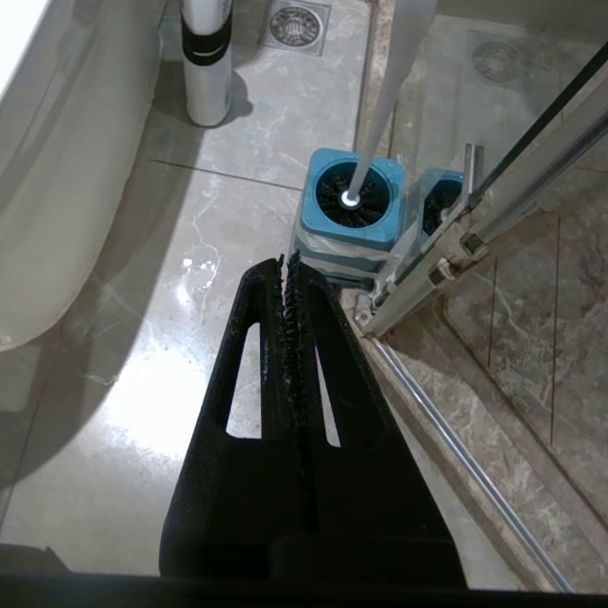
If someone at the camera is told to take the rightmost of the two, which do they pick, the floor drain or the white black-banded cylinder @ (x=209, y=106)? the floor drain
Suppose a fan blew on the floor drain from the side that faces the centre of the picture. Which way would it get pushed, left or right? right
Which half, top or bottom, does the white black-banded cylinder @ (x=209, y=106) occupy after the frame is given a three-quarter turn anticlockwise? top
